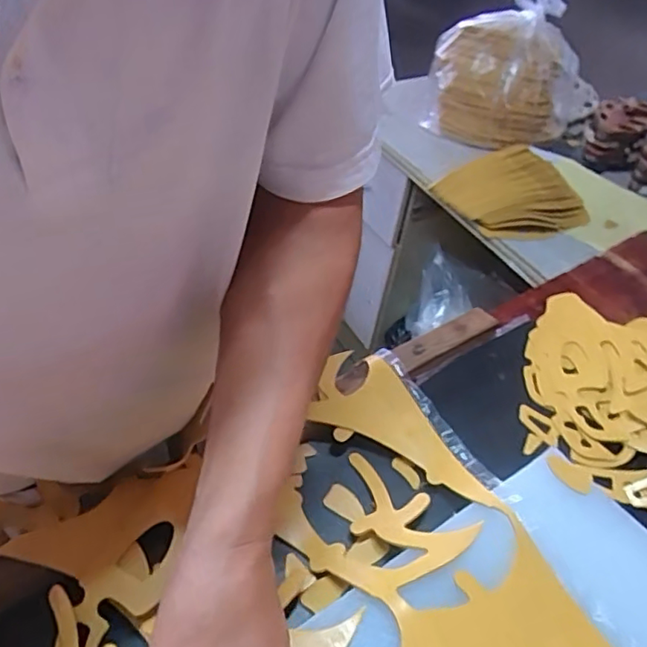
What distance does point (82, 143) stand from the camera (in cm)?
23.2

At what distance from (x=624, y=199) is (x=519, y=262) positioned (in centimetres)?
32.3

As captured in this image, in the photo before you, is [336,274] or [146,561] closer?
[336,274]

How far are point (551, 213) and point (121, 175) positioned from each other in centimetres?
95.3

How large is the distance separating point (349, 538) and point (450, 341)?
0.252 m

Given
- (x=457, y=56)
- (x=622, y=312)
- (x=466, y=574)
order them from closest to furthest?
1. (x=466, y=574)
2. (x=622, y=312)
3. (x=457, y=56)

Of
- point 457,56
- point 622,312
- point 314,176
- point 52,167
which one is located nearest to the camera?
point 52,167

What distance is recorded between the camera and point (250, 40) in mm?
255

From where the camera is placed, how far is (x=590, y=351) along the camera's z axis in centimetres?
63.6

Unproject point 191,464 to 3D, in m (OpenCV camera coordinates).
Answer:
(-0.109, 0.117, 0.487)

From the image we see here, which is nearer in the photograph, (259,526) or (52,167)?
(52,167)

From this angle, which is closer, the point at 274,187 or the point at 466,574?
the point at 274,187

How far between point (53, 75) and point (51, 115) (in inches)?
0.56

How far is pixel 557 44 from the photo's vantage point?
1.172m

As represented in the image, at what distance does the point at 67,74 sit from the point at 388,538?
39.2 centimetres

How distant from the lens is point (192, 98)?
0.254m

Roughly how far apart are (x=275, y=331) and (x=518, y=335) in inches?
16.56

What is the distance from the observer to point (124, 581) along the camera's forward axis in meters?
0.418

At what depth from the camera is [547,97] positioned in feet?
3.872

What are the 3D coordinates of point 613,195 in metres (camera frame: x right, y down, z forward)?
(0.566, -0.249, 1.150)

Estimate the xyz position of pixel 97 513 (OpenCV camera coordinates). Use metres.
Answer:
(-0.169, 0.142, 0.441)

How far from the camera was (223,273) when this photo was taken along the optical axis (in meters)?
0.357

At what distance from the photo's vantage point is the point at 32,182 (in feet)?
0.745
